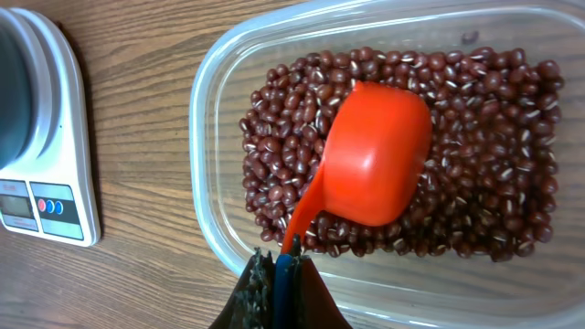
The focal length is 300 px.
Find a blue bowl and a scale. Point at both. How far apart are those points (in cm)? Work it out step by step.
Blue bowl: at (15, 85), depth ≈ 22.1 cm
Scale: at (47, 196), depth ≈ 28.2 cm
Gap in the image plane ≈ 9.5 cm
Depth gap = 28.2 − 22.1 = 6.1 cm
Total distance = √(gap in the image plane² + depth gap²) = √(9.5² + 6.1²) = 11.3 cm
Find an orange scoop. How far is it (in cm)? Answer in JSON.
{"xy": [362, 187], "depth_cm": 11.4}
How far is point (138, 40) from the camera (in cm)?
24.2
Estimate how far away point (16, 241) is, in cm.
35.3
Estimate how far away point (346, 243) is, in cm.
13.9
